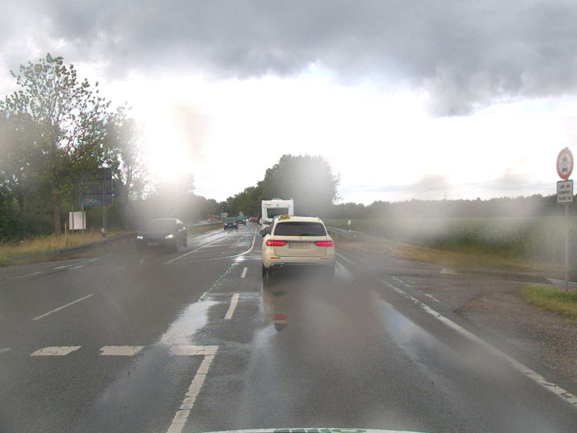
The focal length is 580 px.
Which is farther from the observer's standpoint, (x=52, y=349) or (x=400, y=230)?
(x=400, y=230)

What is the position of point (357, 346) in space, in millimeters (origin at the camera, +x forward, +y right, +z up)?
(6891, 813, -1470)

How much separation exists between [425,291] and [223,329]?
5.28 meters

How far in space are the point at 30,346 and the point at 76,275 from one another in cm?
954

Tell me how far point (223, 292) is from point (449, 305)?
434 centimetres

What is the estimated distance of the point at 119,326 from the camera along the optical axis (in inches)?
318

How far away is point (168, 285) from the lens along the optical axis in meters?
12.4

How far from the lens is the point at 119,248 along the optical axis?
1129 inches

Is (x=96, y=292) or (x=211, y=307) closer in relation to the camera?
(x=211, y=307)

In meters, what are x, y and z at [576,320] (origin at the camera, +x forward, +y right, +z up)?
(9.06, 4.48, -1.54)

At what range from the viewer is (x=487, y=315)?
923 cm

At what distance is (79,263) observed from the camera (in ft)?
68.2

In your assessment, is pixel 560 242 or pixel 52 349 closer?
pixel 52 349

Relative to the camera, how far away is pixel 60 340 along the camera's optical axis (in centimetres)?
718

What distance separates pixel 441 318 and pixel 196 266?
10.6 metres

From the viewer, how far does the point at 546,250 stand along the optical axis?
24613 millimetres

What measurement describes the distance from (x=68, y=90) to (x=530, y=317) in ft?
123

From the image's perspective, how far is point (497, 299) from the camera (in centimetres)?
1128

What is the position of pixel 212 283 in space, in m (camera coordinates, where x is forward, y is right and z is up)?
(13.22, -1.72, -1.44)

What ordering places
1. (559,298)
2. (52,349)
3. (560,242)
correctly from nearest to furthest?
(52,349), (559,298), (560,242)

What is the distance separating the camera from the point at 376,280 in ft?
44.5

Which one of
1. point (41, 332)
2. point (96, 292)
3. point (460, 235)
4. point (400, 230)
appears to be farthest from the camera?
point (400, 230)

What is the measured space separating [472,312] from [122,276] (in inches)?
372
